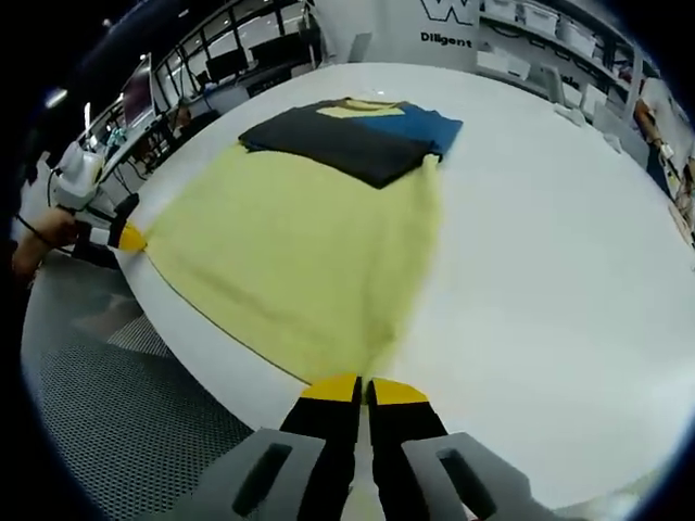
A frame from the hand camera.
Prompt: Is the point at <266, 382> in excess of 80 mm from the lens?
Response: Yes

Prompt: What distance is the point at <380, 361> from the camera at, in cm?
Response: 13

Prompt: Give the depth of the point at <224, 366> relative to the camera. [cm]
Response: 13

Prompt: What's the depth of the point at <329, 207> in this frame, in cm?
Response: 20

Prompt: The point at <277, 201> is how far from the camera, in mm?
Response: 211

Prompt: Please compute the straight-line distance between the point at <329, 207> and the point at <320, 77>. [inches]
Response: 29

